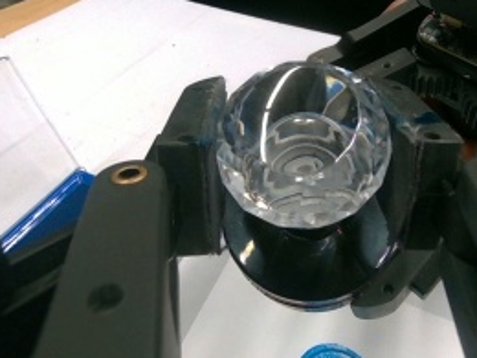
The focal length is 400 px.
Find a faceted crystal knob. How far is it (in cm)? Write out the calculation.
Position in the image: (303, 149)
Edges: (303, 63), (303, 228)
Size in the image = 228 − 63 = 165 px
Real size ≈ 4.0 cm
Depth = focal length × real size / size in the image = 400 × 4.0 / 165 = 9.7 cm
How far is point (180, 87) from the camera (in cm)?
38.6
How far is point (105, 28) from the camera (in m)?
0.465
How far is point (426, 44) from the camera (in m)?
0.153
